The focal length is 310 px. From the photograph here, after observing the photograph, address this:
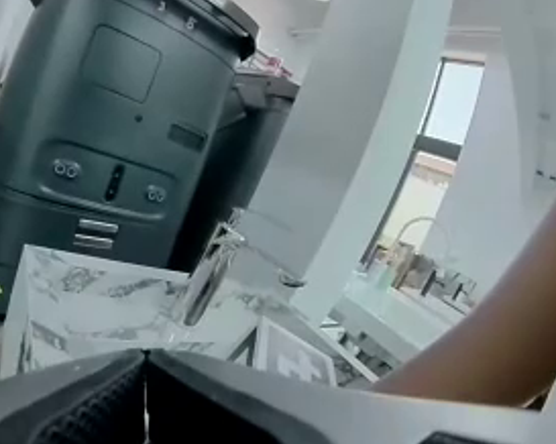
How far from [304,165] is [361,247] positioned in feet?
0.788

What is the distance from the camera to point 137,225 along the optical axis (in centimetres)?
68.9

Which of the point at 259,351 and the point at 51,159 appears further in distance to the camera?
the point at 51,159

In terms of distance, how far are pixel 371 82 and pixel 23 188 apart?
0.764 metres

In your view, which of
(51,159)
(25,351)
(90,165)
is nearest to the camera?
(25,351)

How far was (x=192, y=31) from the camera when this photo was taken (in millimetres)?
605

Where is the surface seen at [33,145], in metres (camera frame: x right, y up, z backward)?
(-0.459, 0.151, -0.452)

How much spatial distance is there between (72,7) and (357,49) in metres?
0.623

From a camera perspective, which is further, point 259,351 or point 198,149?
point 198,149

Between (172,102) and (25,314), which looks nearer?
(25,314)

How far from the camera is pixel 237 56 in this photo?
74.4cm

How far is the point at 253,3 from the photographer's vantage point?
435.1 cm

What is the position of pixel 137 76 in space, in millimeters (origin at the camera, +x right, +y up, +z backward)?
(-270, 307, -549)

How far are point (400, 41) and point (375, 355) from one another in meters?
0.735

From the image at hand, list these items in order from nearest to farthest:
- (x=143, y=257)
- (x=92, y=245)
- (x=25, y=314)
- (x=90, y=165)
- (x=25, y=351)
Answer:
(x=25, y=351), (x=25, y=314), (x=90, y=165), (x=92, y=245), (x=143, y=257)

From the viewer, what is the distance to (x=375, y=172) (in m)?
0.704

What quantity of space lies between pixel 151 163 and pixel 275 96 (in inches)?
21.76

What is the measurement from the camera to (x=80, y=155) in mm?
522

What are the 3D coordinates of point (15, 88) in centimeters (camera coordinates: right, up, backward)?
(-49.3, 27.3, -41.8)

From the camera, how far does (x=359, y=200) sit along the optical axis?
0.702 m

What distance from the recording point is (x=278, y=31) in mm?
4677

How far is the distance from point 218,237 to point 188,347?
0.144 m

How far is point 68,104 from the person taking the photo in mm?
469
